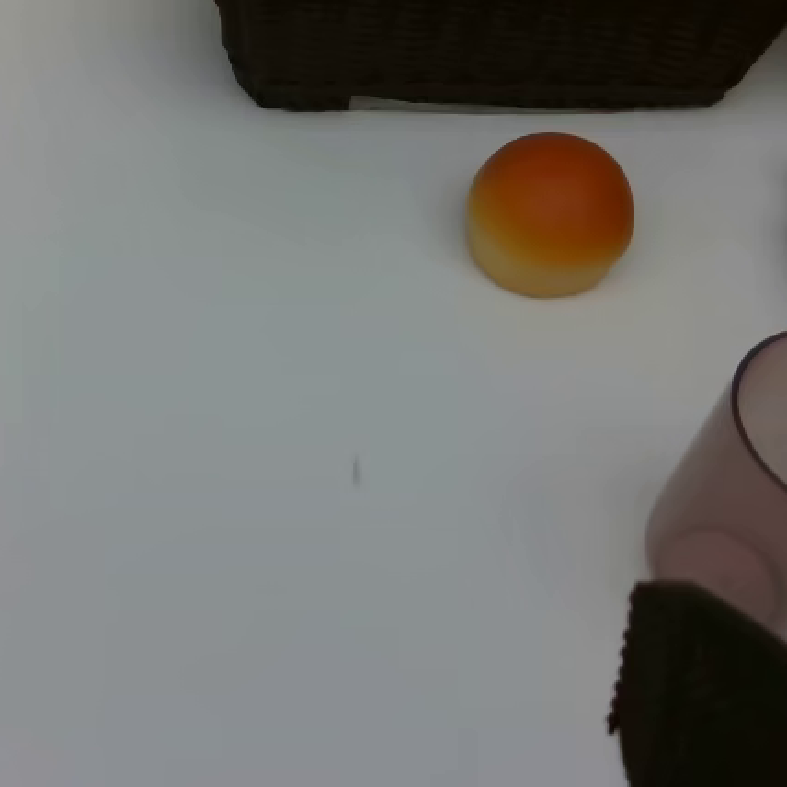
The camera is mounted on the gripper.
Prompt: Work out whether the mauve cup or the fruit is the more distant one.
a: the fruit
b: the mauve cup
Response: a

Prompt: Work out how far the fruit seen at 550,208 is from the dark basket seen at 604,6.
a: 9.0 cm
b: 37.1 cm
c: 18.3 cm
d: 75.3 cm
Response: a

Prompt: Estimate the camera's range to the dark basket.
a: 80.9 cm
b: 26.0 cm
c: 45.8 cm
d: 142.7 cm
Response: c

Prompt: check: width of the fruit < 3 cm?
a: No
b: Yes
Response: a

